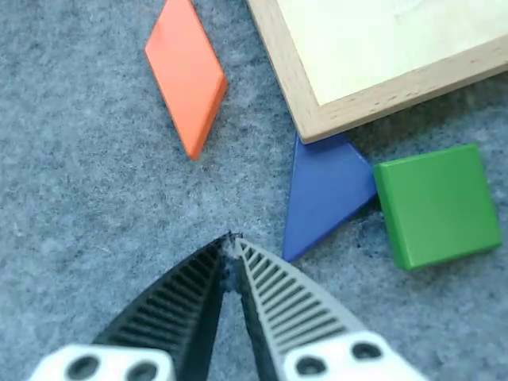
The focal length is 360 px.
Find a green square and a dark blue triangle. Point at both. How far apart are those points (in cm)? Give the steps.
Green square: pixel (436, 205), depth ≈ 11.2 cm
Dark blue triangle: pixel (326, 191), depth ≈ 12.5 cm
Difference across the image ≈ 3.2 cm
Depth difference = 12.5 − 11.2 = 1.3 cm
Straight-line distance = √(difference across the image² + depth difference²) = √(3.2² + 1.3²) = 3.5 cm
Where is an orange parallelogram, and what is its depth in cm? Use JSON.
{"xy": [187, 73], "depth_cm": 13.7}
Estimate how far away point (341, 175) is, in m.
0.125
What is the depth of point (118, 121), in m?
0.154
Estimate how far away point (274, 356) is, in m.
0.075
